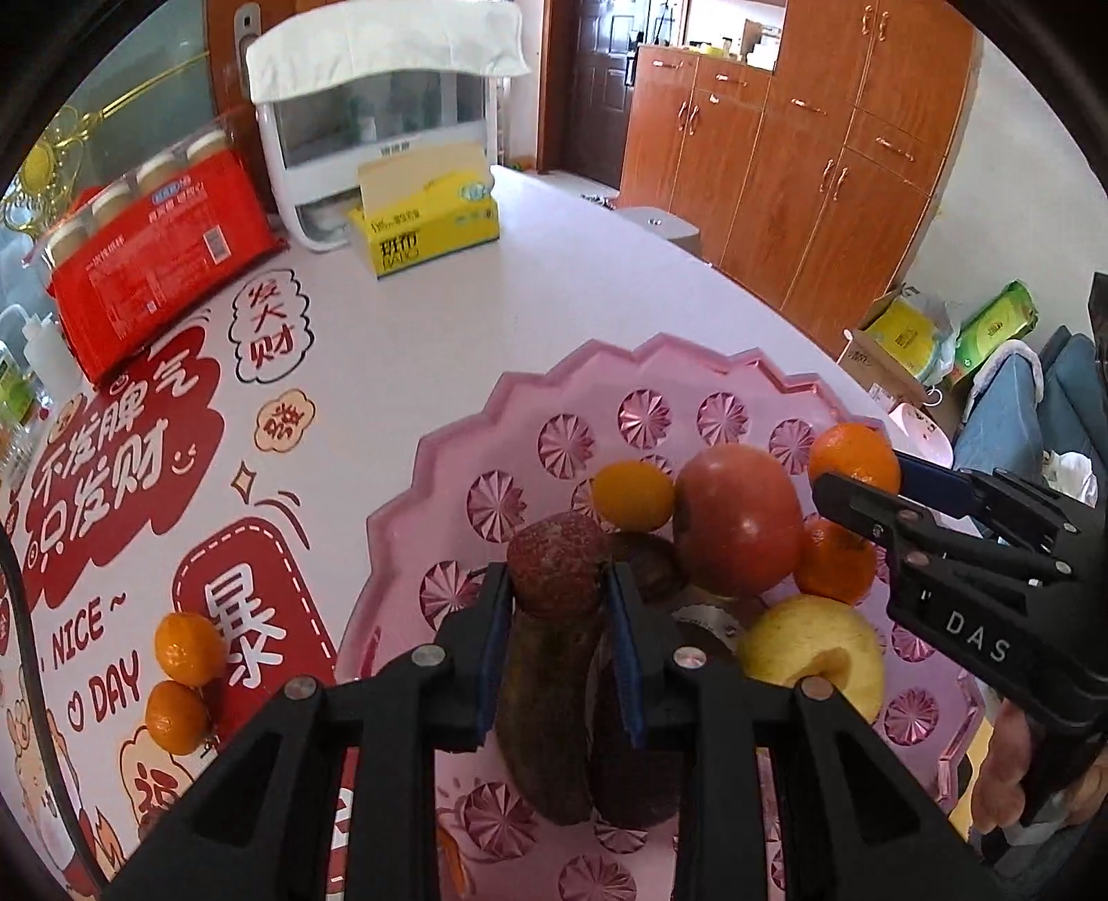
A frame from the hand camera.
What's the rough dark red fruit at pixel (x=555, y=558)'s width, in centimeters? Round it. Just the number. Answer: 3
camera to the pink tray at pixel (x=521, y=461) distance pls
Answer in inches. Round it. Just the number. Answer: 7
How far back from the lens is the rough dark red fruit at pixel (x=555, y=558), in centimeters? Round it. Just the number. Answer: 10
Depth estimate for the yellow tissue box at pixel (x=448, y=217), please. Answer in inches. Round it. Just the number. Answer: 13
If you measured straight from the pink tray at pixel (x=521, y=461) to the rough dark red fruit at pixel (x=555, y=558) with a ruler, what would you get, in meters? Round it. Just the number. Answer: 0.08
